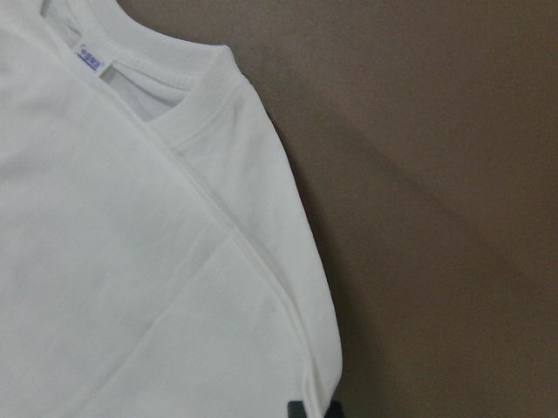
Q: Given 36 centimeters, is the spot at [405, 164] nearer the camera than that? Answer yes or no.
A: yes
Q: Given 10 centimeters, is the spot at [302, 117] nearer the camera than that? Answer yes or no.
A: no
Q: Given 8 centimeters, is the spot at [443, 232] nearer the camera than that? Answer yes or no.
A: no
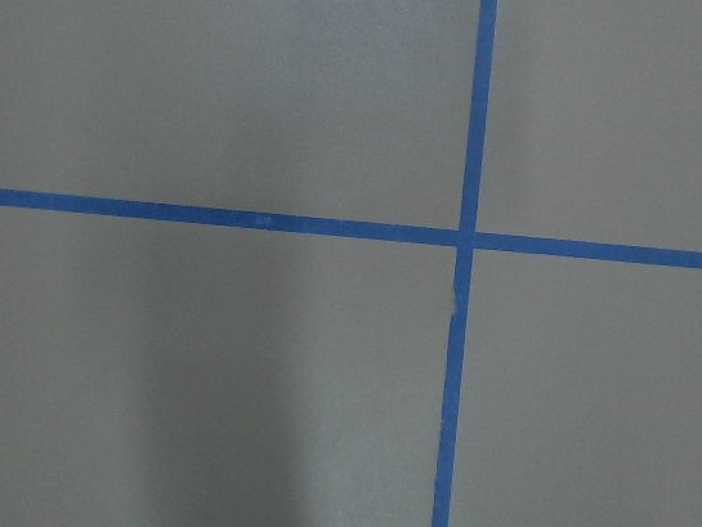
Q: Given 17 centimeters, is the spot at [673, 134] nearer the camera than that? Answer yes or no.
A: no
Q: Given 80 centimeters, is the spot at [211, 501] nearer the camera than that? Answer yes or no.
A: yes
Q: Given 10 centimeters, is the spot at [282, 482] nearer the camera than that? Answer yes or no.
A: no
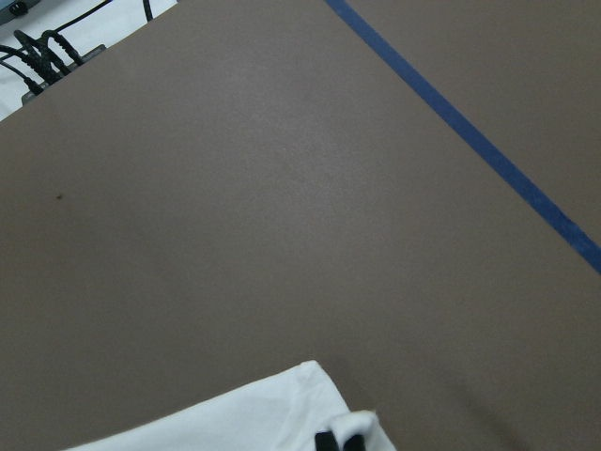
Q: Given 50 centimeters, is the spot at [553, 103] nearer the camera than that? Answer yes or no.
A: yes
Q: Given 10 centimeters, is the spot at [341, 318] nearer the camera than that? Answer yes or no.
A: no
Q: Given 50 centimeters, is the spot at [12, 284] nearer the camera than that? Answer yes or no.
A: yes
